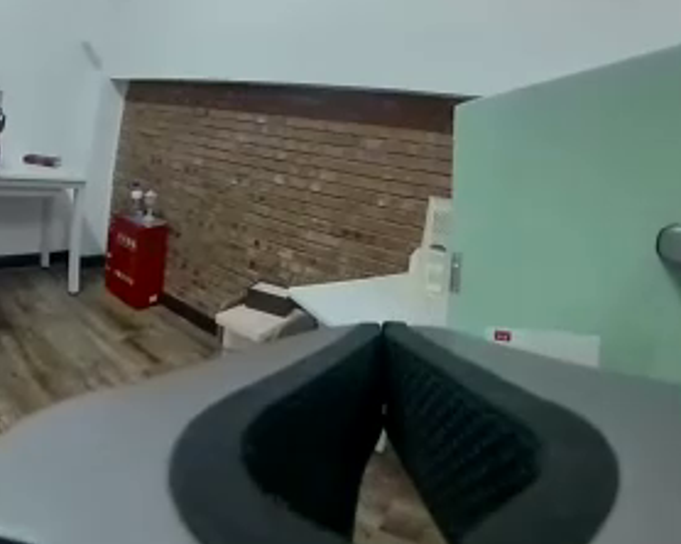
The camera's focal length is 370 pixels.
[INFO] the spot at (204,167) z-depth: 2.025 m
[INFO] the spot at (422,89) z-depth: 1.244 m
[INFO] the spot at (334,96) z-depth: 1.561 m
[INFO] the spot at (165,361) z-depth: 1.867 m
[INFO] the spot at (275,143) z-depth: 1.763 m
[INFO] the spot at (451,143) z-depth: 1.369 m
